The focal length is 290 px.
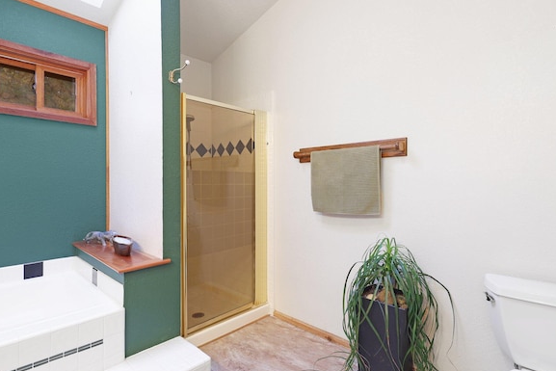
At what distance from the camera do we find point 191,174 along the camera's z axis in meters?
1.99

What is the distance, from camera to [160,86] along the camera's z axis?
1.74 meters

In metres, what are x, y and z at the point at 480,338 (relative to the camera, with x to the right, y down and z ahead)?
(1.02, 0.77, 1.41)

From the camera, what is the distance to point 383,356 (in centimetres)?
146

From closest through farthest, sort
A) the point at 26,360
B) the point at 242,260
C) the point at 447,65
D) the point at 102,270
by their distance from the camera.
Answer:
the point at 26,360 < the point at 447,65 < the point at 102,270 < the point at 242,260

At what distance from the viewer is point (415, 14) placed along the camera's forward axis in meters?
1.62

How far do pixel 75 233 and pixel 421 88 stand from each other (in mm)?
2613

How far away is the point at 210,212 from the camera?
2.14 m

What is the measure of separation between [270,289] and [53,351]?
1.50m

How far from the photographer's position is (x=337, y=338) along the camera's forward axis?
1976 millimetres

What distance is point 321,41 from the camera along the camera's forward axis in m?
2.07

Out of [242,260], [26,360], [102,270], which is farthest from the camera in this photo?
[242,260]

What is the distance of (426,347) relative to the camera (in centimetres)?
157

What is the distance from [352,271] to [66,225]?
2.14 metres

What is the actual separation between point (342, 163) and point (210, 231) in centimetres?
109

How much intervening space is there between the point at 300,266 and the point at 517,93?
1.69 m

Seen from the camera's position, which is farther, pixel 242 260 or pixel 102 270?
pixel 242 260

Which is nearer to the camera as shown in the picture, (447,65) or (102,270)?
(447,65)

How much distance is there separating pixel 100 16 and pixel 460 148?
2670mm

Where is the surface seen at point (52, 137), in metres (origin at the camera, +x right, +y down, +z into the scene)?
(-1.63, -0.35, 2.09)

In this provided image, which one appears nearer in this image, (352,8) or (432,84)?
(432,84)

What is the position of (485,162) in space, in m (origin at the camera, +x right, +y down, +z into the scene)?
(1.03, -0.11, 1.40)

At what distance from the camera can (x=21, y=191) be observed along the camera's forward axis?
1978mm
